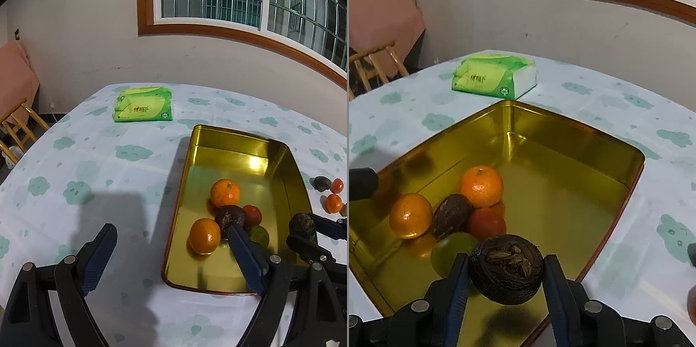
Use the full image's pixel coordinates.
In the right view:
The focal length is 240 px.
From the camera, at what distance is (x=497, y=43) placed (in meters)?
1.35

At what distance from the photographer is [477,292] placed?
15.9cm

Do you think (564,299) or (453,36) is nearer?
(564,299)

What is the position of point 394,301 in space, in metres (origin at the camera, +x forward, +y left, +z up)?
(0.146, 0.097, -0.096)

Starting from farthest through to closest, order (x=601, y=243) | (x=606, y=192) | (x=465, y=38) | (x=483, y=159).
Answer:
(x=465, y=38) → (x=483, y=159) → (x=606, y=192) → (x=601, y=243)

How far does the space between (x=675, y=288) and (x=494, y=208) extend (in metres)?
0.18

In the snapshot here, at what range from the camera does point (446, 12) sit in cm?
151.5

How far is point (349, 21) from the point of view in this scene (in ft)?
4.28

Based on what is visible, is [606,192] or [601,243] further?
[606,192]

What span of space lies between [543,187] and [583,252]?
0.08 metres

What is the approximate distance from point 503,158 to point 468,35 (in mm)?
1601

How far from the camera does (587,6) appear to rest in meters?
0.85

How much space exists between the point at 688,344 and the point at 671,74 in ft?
3.25

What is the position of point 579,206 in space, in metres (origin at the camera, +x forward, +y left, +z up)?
(0.224, -0.055, -0.030)

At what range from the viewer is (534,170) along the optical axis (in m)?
0.26

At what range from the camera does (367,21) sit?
1.42m

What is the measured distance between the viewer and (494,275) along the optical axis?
4.01 inches
